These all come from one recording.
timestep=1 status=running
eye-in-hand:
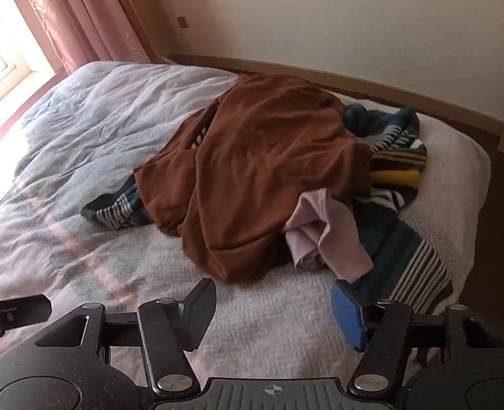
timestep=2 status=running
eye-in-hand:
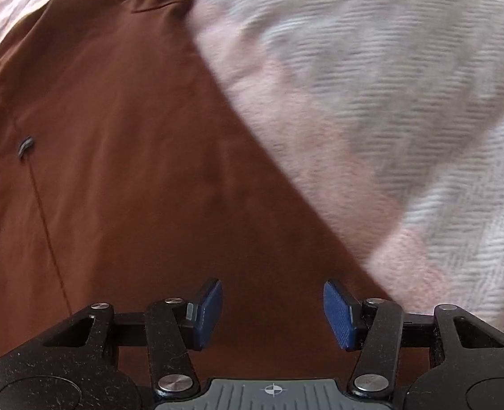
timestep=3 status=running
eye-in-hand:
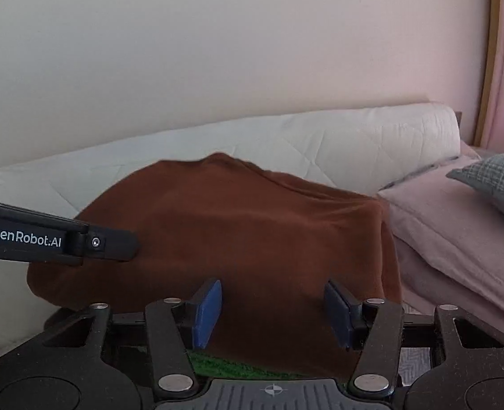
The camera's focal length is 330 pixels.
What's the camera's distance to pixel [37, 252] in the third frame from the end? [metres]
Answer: 0.592
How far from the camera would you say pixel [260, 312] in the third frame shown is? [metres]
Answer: 0.144
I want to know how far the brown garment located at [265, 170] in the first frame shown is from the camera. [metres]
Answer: 0.431
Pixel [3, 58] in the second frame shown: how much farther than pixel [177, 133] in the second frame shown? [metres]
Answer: 0.078
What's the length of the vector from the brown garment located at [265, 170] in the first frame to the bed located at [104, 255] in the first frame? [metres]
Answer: 0.310
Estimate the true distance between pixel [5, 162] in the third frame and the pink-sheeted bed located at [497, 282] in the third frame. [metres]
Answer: 0.900
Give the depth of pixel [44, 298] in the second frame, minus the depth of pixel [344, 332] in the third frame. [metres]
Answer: 0.175
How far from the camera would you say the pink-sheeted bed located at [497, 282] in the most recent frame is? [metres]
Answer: 0.404
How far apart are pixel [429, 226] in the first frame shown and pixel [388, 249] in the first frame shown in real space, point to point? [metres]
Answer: 0.074
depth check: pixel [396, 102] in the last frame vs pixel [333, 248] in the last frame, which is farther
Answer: pixel [396, 102] in the last frame
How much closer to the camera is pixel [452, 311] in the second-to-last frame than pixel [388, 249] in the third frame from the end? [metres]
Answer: 0.290
